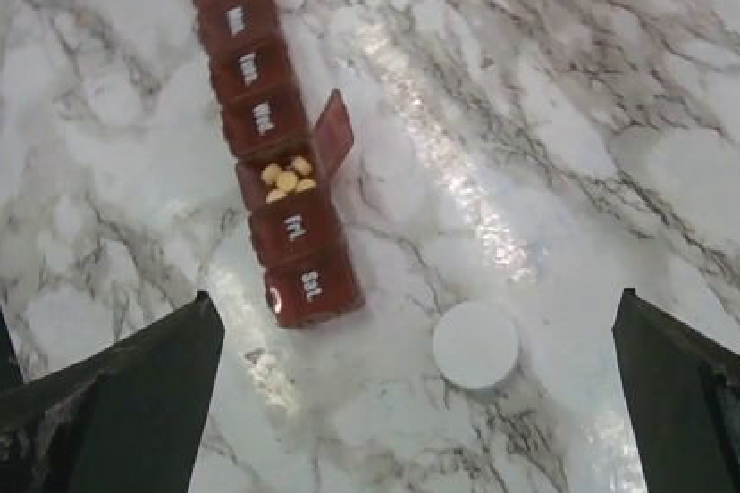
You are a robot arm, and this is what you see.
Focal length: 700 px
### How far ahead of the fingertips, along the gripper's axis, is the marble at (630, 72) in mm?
200

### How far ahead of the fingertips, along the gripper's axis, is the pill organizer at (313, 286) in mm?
100

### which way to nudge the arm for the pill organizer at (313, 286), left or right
left

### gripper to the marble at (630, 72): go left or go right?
right

